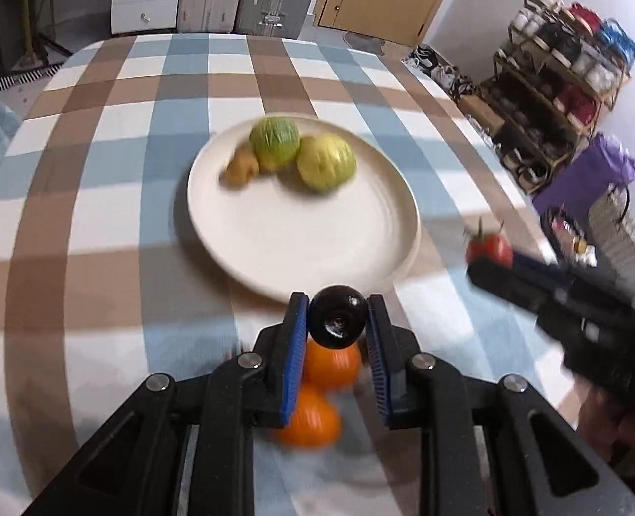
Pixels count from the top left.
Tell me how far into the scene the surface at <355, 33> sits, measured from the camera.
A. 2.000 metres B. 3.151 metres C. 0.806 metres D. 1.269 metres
A.
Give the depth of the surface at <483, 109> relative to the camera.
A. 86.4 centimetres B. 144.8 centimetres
B.
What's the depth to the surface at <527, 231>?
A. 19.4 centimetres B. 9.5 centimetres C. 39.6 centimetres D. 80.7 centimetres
C.
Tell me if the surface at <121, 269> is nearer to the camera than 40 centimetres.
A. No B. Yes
B.
